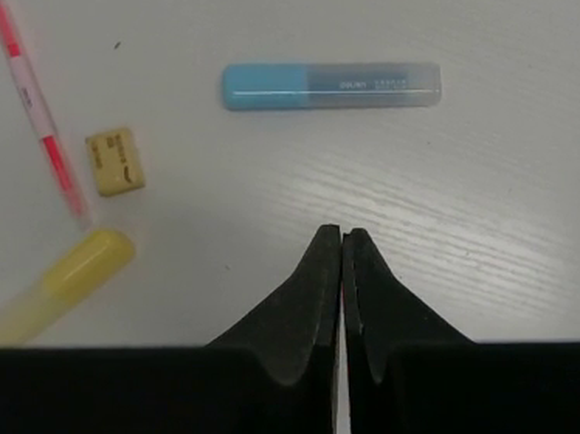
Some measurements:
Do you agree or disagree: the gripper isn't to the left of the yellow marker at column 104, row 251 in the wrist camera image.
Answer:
agree
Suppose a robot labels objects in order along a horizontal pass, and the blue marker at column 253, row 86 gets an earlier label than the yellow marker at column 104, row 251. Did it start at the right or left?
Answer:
right
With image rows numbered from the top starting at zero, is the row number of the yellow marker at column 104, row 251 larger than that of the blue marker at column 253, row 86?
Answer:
yes
